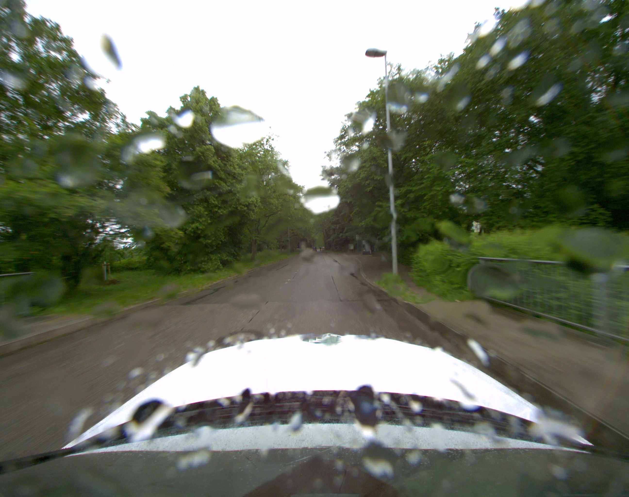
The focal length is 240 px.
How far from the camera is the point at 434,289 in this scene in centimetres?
638

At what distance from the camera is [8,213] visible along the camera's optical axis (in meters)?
5.40

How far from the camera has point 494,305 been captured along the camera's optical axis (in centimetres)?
521

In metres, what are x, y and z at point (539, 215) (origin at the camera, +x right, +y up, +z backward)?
(9.45, 1.33, -10.07)

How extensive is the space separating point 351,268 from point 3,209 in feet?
51.8

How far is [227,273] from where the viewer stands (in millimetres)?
14516

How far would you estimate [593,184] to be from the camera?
37.3 feet

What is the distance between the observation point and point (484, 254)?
5.48 metres

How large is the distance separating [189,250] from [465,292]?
50.7 ft

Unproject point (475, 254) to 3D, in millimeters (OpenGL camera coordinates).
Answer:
(3755, -183, -5622)

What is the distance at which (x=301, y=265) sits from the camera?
20.5m

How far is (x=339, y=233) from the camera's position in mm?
54232

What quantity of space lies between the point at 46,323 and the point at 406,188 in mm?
12808

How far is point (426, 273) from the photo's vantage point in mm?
7731

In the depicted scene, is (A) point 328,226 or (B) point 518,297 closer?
(B) point 518,297

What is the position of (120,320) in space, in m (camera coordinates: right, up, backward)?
(-4.94, -1.80, -5.87)

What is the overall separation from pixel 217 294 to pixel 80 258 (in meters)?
4.64

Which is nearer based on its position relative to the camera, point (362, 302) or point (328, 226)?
point (362, 302)

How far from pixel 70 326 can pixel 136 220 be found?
3.46m

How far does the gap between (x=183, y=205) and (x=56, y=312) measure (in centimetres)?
1041

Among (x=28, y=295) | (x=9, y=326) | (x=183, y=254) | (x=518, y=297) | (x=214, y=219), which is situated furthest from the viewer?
(x=214, y=219)

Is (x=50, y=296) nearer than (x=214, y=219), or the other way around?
(x=50, y=296)

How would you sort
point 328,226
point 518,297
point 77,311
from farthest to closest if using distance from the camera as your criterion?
point 328,226, point 77,311, point 518,297
